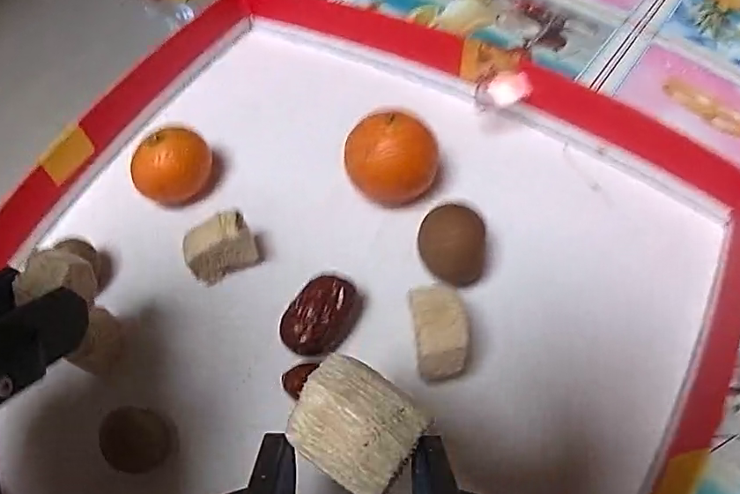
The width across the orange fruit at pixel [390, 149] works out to 0.03m.
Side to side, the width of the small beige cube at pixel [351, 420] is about 0.03m.
